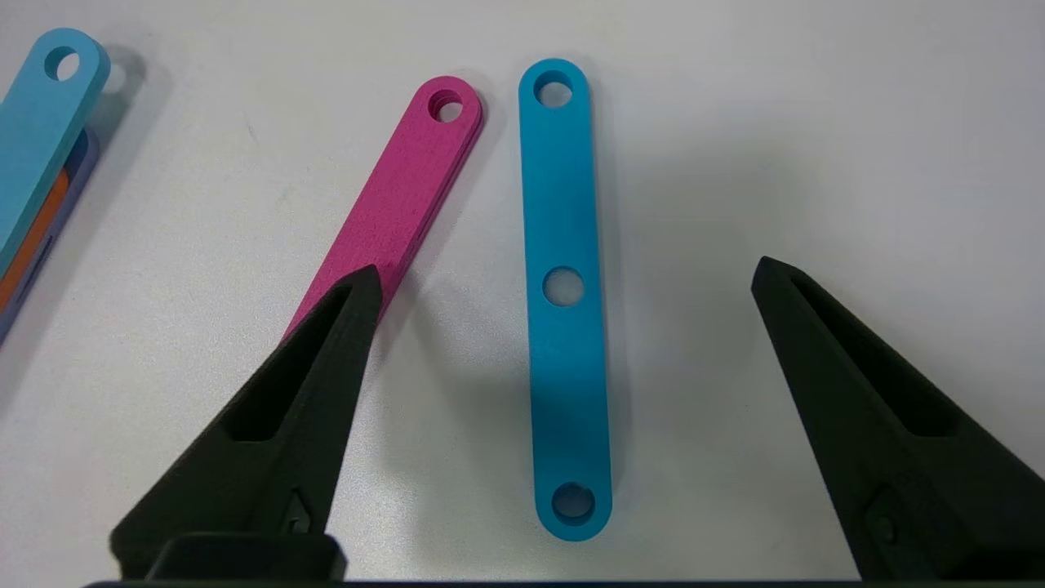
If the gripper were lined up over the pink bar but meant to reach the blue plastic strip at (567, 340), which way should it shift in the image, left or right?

right

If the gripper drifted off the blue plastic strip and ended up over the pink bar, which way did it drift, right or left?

left

